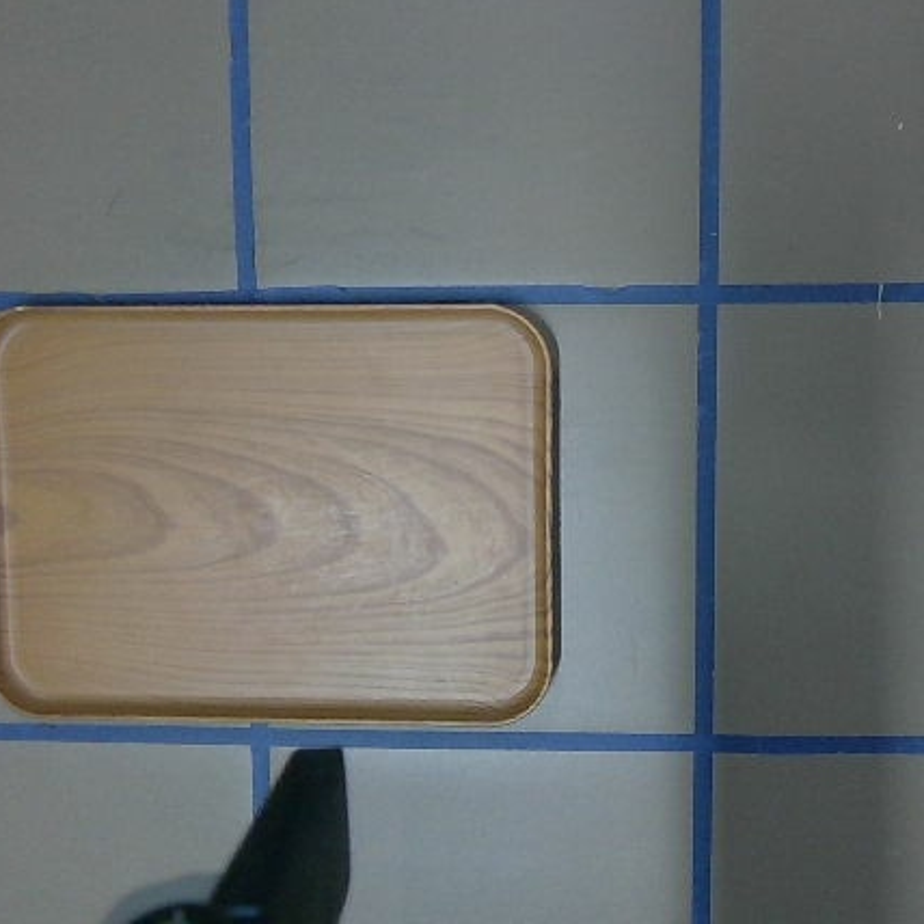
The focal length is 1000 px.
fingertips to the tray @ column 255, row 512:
416mm
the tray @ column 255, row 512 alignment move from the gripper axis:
left: 180mm, down: 38mm
